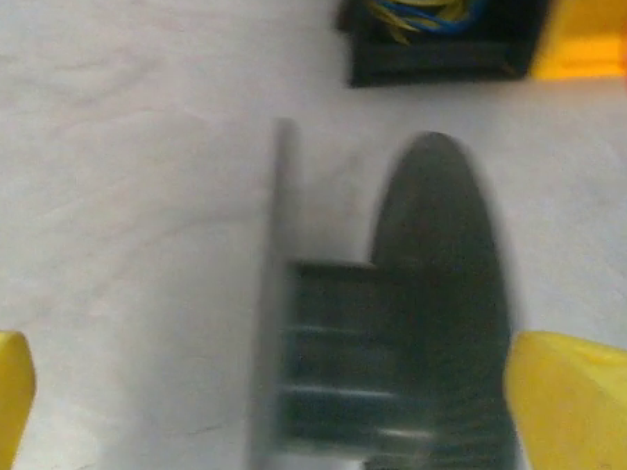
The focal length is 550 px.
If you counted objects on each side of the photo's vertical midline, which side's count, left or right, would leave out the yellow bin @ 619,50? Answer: left
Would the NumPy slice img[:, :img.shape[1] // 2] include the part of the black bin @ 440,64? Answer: no
